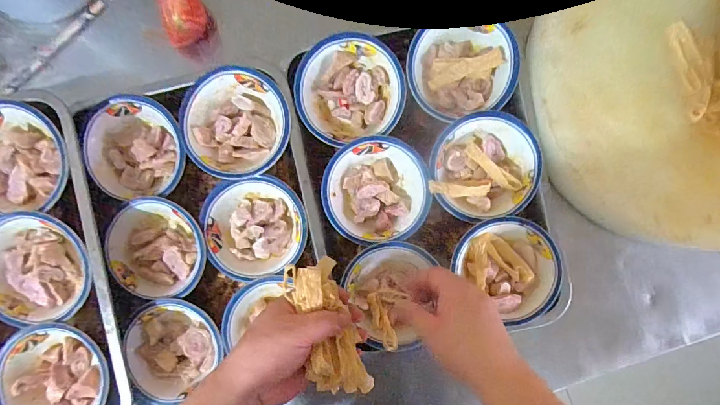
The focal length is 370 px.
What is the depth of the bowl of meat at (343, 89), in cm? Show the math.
Endpoints: (342, 32), (342, 146)
True size ≈ 13.8 cm
Size in the image = 146 - 32 = 114 px
Depth = focal length × true size / size in the image = 370 × 13.8 / 114 = 44.8 cm
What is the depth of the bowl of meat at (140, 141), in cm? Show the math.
Endpoints: (132, 94), (132, 199)
True size ≈ 13.1 cm
Size in the image = 199 - 94 = 105 px
Depth = focal length × true size / size in the image = 370 × 13.1 / 105 = 46.2 cm
